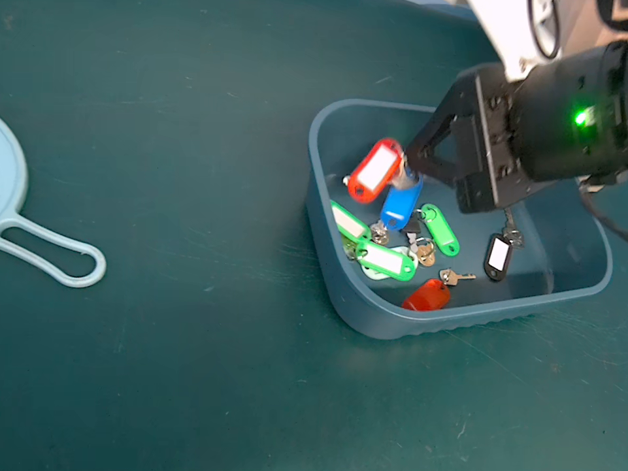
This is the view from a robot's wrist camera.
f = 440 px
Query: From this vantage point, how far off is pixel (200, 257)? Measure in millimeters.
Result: 309 mm
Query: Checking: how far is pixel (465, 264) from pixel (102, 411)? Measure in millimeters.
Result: 259 mm
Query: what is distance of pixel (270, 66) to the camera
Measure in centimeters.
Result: 40.9 cm
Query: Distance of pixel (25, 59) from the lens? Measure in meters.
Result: 0.356 m
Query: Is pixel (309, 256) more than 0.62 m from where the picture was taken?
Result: no
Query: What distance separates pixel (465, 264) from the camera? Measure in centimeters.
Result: 34.9 cm
